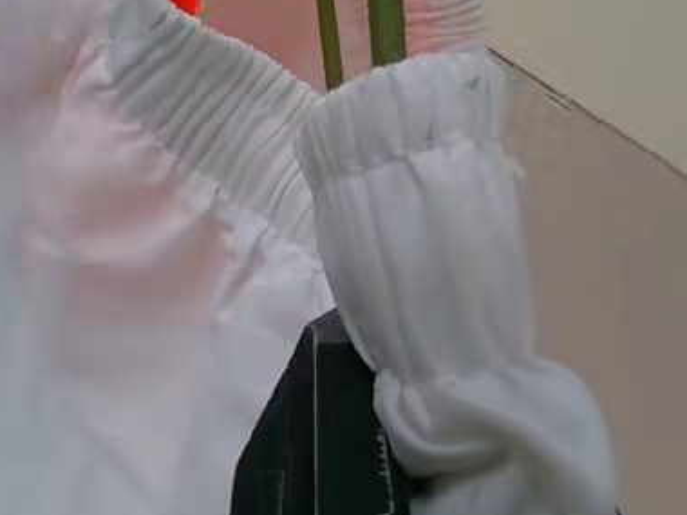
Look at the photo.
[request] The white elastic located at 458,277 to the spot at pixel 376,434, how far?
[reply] Just about 0.015 m.
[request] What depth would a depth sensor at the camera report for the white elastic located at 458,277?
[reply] I'd estimate 0.063 m.
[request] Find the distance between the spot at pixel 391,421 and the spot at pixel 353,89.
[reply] Looks like 0.030 m.
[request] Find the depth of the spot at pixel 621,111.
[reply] Approximately 0.341 m.
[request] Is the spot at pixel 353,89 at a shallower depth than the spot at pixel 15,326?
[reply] yes
